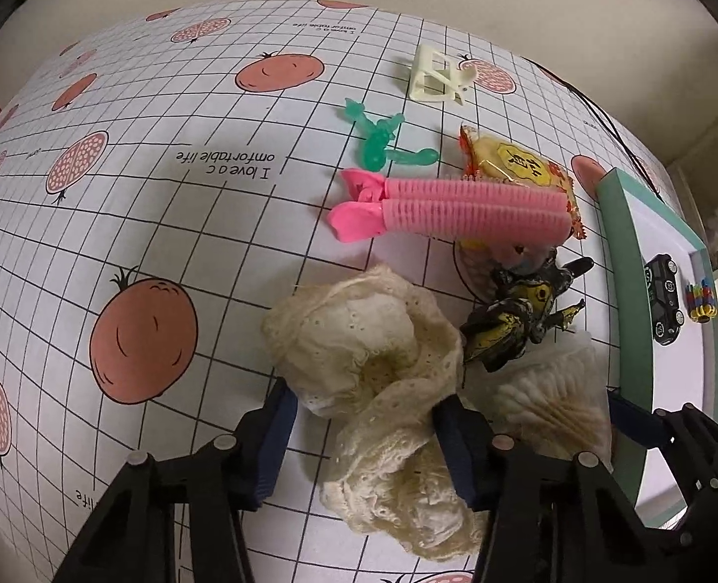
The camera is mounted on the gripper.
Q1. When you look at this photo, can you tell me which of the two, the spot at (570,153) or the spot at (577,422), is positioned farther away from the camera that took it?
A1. the spot at (570,153)

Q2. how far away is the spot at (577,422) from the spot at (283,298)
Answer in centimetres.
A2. 15.0 cm

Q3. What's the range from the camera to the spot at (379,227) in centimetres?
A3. 13.6 cm

